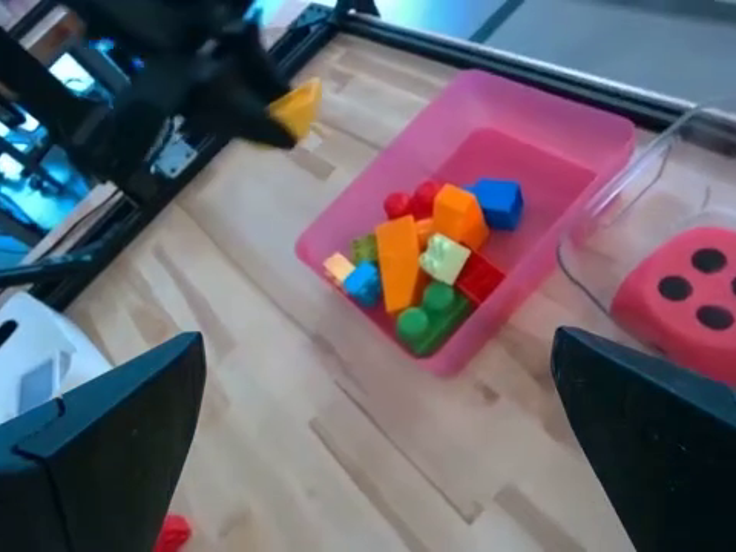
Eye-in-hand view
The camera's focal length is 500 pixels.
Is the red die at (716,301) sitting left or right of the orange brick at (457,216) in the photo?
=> Right
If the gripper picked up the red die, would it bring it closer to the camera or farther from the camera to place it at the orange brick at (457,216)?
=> Farther
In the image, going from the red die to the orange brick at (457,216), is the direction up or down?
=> Up
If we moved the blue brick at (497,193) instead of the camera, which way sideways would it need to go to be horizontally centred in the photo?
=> Left
